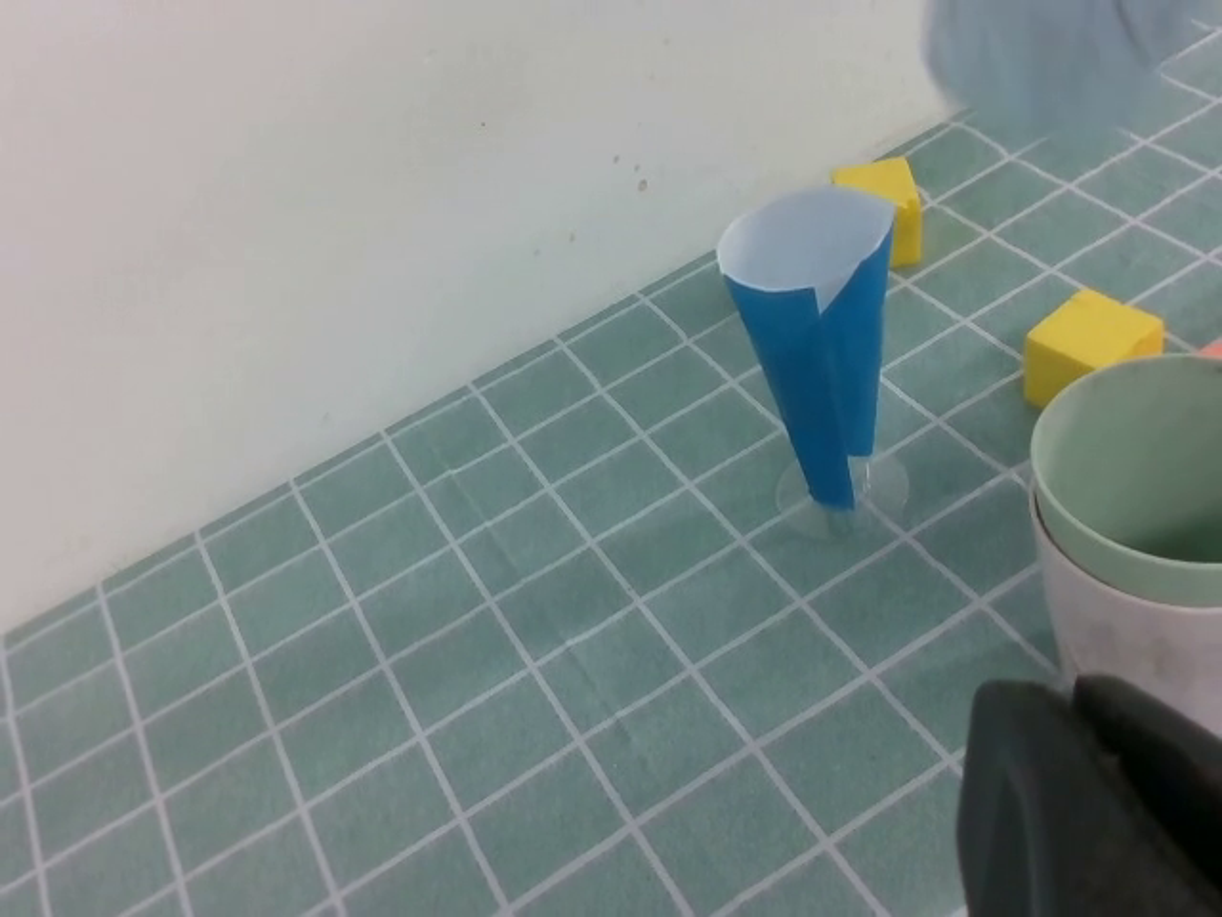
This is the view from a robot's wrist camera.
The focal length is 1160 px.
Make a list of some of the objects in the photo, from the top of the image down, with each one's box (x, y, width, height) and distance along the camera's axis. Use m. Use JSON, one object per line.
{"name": "yellow block", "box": [832, 159, 90, 108], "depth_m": 0.549}
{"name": "blue paper cone", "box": [718, 185, 177, 325], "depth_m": 0.399}
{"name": "yellow block", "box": [1023, 290, 142, 117], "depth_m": 0.447}
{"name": "clear plastic stand", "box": [775, 457, 134, 84], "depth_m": 0.465}

